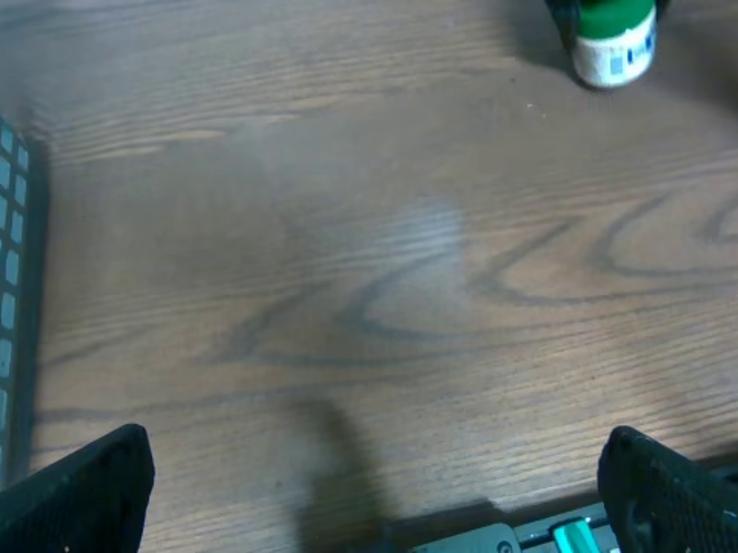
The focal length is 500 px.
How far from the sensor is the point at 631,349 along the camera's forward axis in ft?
1.238

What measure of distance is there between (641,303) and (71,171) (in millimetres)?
519

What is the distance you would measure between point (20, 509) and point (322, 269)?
1.167 feet

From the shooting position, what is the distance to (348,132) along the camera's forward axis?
0.473m

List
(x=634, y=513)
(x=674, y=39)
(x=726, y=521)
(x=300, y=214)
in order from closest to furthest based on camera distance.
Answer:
(x=726, y=521) < (x=634, y=513) < (x=300, y=214) < (x=674, y=39)

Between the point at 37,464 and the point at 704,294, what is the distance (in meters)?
0.525

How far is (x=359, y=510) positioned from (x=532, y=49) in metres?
0.459

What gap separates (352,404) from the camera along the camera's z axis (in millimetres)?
371

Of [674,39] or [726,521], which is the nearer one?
[726,521]

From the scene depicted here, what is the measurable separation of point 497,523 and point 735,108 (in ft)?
1.429

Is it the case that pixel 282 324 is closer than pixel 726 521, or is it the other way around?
pixel 726 521

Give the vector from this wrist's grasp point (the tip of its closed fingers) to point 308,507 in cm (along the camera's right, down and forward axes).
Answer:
(-4.2, 12.6, 24.9)

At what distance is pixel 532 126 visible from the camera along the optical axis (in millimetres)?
466

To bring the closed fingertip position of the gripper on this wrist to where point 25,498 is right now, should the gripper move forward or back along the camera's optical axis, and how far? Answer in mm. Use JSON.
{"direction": "back", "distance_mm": 29}

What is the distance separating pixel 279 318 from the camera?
40.1 cm

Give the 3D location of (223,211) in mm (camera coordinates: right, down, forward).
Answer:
(-129, -58, 445)

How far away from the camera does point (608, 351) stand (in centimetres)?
37.8

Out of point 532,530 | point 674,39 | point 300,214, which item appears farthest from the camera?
point 674,39

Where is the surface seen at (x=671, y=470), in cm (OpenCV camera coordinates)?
(4.5, 2.9, 7.3)

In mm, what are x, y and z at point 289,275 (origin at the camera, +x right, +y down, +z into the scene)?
(-66, -1, 416)

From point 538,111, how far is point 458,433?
30.9cm

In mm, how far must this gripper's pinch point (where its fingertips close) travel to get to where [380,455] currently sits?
277

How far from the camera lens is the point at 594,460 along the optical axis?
0.348 m

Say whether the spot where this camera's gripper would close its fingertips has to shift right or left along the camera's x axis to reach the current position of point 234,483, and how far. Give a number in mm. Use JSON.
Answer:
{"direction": "left", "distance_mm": 95}

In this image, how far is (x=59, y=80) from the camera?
1.712ft

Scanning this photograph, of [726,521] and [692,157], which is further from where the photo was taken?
[692,157]

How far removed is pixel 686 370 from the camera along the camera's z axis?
36.9 cm
